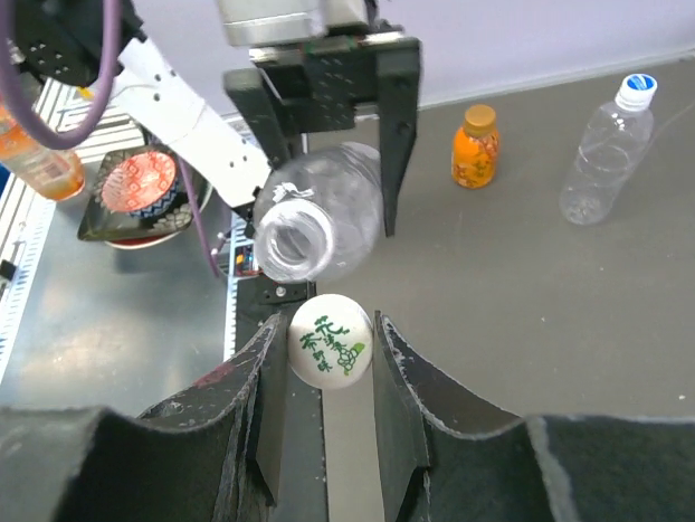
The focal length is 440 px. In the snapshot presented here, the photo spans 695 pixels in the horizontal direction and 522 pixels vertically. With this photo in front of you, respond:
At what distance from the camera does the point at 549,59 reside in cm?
78.5

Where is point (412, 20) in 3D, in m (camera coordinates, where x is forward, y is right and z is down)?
(0.706, 0.105, -0.387)

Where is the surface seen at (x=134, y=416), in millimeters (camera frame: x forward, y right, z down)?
(561, -277, 202)

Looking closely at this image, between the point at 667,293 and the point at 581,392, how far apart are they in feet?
0.57

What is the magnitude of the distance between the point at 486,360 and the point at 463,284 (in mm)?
106

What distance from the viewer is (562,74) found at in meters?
0.78

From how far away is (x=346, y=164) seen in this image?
0.707 ft

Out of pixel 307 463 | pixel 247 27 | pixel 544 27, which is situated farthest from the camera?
pixel 544 27

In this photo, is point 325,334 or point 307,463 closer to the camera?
point 325,334

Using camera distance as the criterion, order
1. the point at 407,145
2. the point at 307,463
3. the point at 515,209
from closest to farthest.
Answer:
the point at 407,145 < the point at 307,463 < the point at 515,209

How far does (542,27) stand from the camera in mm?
730

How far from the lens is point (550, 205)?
0.62 m

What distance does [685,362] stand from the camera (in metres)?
0.49

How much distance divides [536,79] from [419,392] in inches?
33.56

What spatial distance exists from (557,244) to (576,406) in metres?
0.21

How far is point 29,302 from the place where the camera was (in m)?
0.68

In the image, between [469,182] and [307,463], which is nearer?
[307,463]

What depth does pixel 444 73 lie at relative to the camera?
79.3 centimetres

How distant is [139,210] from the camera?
0.63m

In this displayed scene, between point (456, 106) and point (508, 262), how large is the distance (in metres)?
0.31

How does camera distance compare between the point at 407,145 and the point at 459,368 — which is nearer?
the point at 407,145

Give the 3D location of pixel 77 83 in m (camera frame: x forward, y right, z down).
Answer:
(0.392, -0.245, -0.161)

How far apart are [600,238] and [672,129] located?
23.4cm
